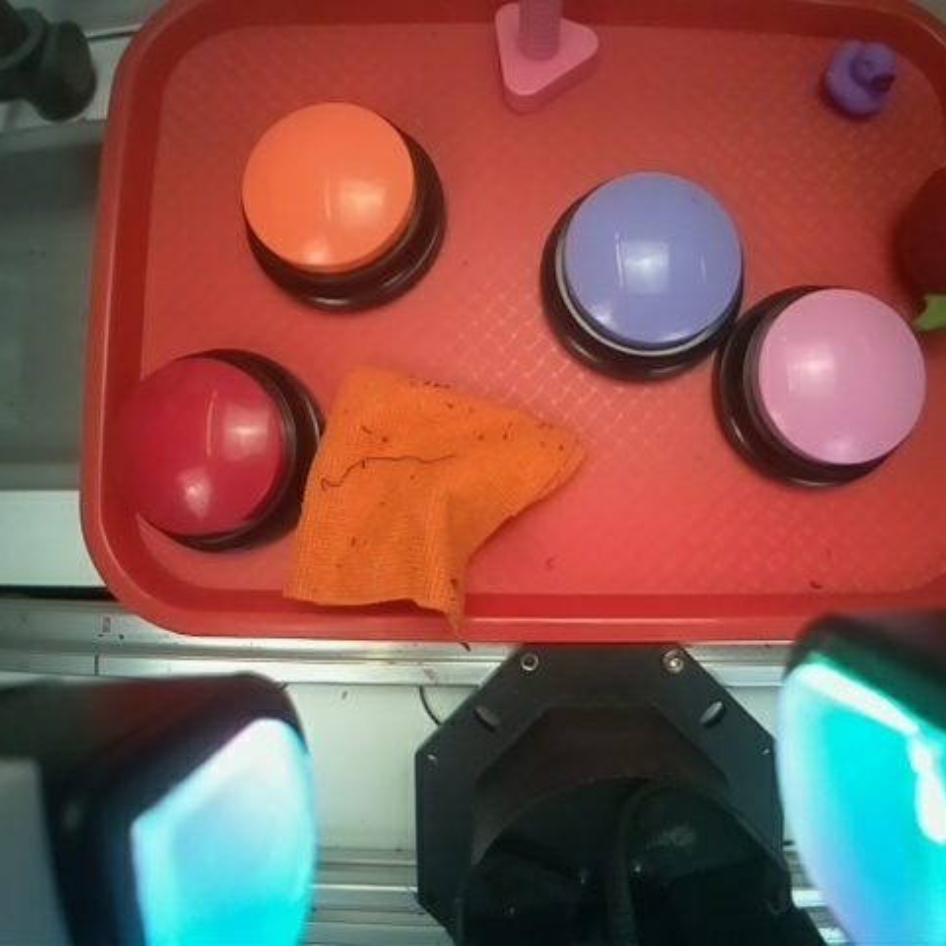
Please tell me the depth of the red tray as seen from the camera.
Depth: 29.0 centimeters.
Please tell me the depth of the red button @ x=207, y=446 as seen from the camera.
Depth: 24.6 centimeters.
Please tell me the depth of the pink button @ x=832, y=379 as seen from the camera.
Depth: 26.0 centimeters.
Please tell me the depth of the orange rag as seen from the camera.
Depth: 26.1 centimeters.
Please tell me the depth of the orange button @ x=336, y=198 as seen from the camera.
Depth: 25.9 centimeters.
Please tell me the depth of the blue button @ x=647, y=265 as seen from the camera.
Depth: 25.9 centimeters.
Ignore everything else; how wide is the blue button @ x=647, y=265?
It's about 7.7 centimeters across.
